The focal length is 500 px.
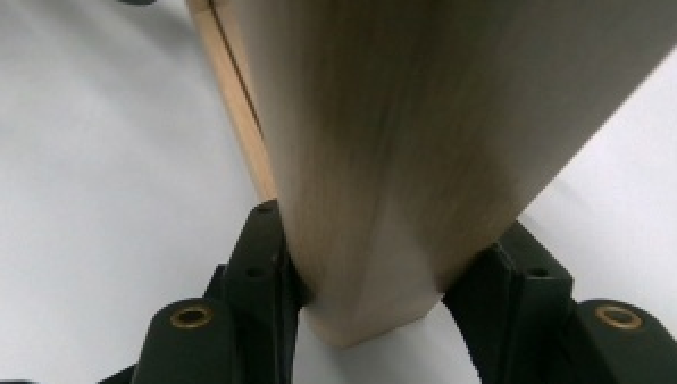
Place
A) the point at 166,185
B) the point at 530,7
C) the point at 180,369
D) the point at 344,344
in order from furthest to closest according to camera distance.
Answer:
the point at 166,185 → the point at 344,344 → the point at 180,369 → the point at 530,7

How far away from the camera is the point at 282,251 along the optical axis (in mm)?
82

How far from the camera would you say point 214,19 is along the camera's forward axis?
151 mm

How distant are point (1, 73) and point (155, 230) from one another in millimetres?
76

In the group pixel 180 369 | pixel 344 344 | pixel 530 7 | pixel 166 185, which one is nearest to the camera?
pixel 530 7

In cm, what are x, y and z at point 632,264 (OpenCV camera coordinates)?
(8.4, 2.1, 14.1)

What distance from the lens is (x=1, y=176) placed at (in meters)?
0.143

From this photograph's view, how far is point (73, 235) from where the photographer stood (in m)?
0.137

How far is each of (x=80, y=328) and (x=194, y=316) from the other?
7.7 cm

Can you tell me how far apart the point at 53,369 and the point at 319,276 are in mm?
91

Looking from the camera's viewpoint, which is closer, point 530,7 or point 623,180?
point 530,7

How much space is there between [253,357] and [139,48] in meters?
0.128

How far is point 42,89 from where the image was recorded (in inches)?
6.11

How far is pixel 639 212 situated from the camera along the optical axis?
0.148 metres

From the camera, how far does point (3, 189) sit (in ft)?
0.463

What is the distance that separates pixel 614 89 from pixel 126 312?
0.405 feet

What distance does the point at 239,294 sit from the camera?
0.072 meters

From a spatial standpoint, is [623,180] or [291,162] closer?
[291,162]

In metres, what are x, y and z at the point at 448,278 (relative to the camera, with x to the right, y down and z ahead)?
(0.020, 0.016, 0.089)

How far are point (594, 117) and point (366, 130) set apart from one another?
0.026 meters

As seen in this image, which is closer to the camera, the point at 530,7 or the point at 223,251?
the point at 530,7

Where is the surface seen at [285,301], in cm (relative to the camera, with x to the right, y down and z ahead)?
(-0.9, 1.8, 8.0)

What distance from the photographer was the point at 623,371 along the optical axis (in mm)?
58
